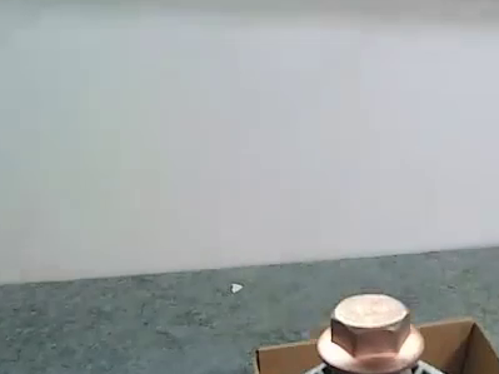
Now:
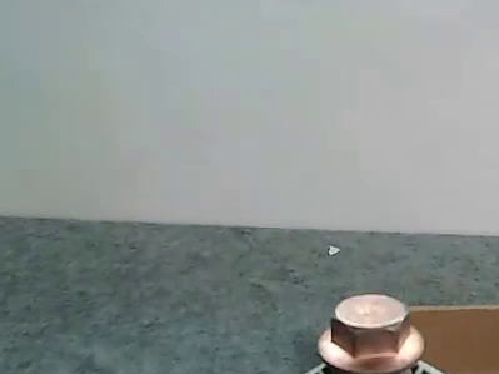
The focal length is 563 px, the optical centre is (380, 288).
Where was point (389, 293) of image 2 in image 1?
[292, 323]
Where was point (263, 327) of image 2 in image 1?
[171, 373]
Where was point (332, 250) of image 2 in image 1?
[234, 288]
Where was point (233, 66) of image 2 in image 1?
[113, 127]
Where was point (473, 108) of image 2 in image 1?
[350, 144]
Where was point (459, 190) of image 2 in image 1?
[350, 218]
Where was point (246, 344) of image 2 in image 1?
out of view
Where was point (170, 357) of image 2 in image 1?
out of view
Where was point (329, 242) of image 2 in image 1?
[231, 279]
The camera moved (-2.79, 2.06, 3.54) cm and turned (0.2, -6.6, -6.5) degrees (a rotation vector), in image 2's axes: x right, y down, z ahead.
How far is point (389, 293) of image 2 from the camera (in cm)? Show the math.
In image 1: (292, 323)
Lens distortion: small
Corrected for the turn = (292, 323) rotated by (-0.2, 6.6, 6.5) degrees = (354, 318)
Disparity in x = 354 − 389 = -35 px
Pixels from centre = 354 − 380 = -26 px
Depth = (focal length × move right − pixels from centre × move ahead) / disparity = (563 × (-2.79) − (-26) × 3.54) / (-35) = (-1570.77 − (-92.04)) / (-35) = -1478.73 / (-35) = 42.2 cm
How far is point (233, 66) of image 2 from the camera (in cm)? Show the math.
In image 1: (113, 127)
Lens distortion: small
Corrected for the turn = (113, 127) rotated by (-0.2, 6.6, 6.5) degrees = (207, 112)
Disparity in y = 112 − 66 = 46 px
Pixels from centre = 112 − 288 = -176 px
Depth = (focal length × move down − pixels from centre × move ahead) / disparity = (563 × 2.06 − (-176) × 3.54) / 46 = (1159.78 − (-623.04)) / 46 = 1782.82 / 46 = 38.8 cm
